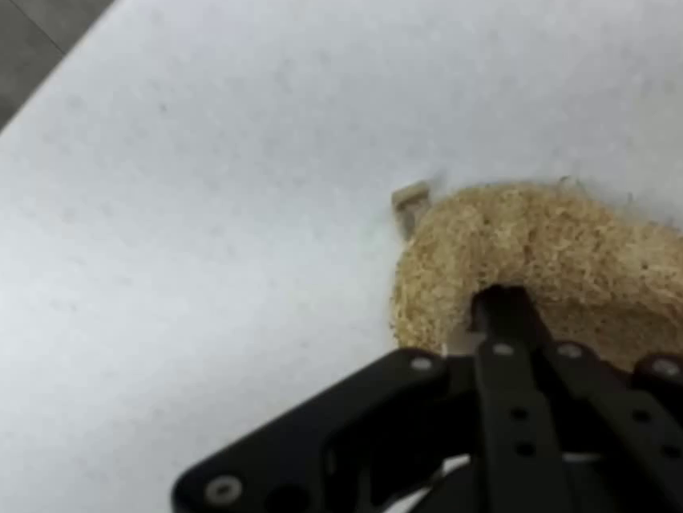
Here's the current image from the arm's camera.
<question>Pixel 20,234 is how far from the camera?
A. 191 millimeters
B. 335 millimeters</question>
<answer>A</answer>
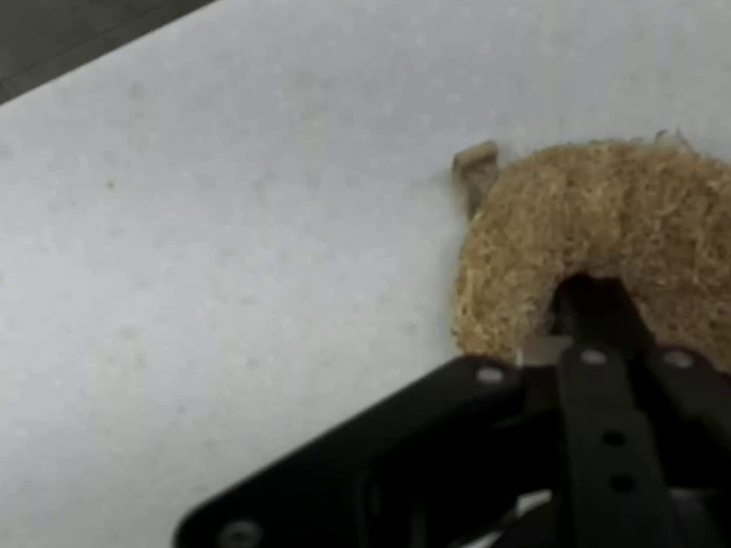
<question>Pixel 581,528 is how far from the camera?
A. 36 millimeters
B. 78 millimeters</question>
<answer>B</answer>
